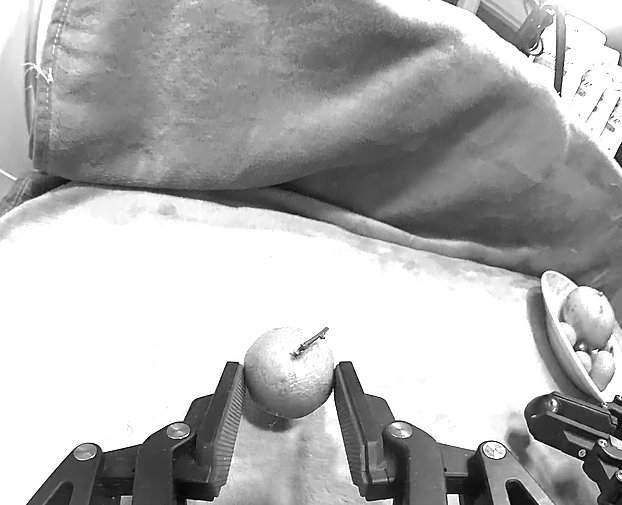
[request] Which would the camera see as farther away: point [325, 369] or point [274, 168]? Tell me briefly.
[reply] Point [274, 168] is further.
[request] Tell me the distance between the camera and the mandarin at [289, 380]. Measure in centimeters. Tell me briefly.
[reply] The camera is 10.5 centimetres from the mandarin at [289, 380].
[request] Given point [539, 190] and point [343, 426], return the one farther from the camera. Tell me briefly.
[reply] It would be point [539, 190].
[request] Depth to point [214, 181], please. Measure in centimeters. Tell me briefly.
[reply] I'd say 21.5 centimetres.
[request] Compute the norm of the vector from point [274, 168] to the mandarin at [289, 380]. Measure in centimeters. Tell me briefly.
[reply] I'd say 15.1 centimetres.
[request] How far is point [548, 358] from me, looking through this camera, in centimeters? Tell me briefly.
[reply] Looks like 21.8 centimetres.
